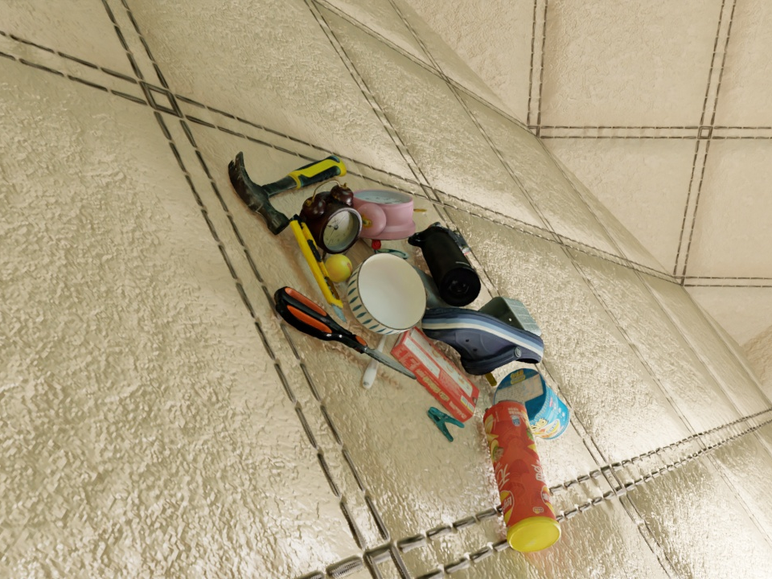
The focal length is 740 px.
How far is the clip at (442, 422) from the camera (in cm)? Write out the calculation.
Edge pixels: (430, 407), (451, 441)
Actual size across the line of sight ≈ 5.7 cm
Size in pixels = √((451 - 430)² + (441 - 407)²) = 40 px
Distance from the camera = focal length · actual size / size in pixels = 740 · 5.7 / 40 = 105.5 cm
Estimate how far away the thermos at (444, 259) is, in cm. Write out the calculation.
Edge pixels: (428, 226), (472, 302)
Actual size across the line of sight ≈ 15.1 cm
Size in pixels = √((472 - 428)² + (302 - 226)²) = 88 px
Distance from the camera = focal length · actual size / size in pixels = 740 · 15.1 / 88 = 127.0 cm
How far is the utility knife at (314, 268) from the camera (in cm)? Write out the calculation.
Edge pixels: (294, 216), (344, 321)
Actual size across the line of sight ≈ 15.8 cm
Size in pixels = √((344 - 294)² + (321 - 216)²) = 116 px
Distance from the camera = focal length · actual size / size in pixels = 740 · 15.8 / 116 = 100.8 cm
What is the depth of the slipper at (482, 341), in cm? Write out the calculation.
Edge pixels: (425, 311), (541, 360)
Actual size across the line of sight ≈ 20.0 cm
Size in pixels = √((541 - 425)² + (360 - 311)²) = 126 px
Distance from the camera = focal length · actual size / size in pixels = 740 · 20.0 / 126 = 117.5 cm
